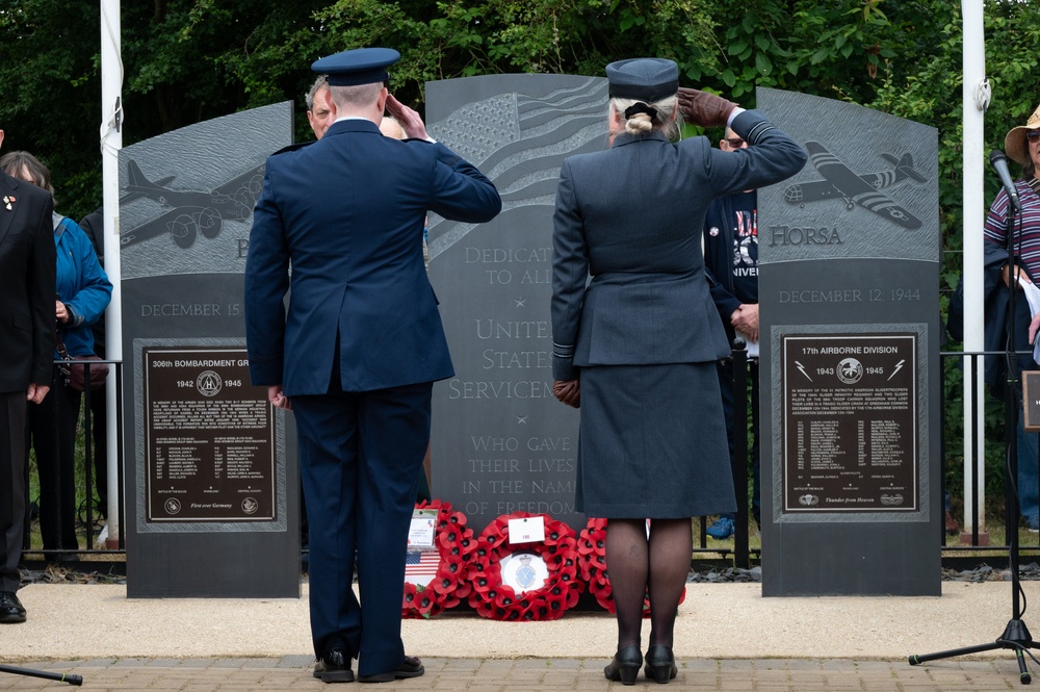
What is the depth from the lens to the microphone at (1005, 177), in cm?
904.4
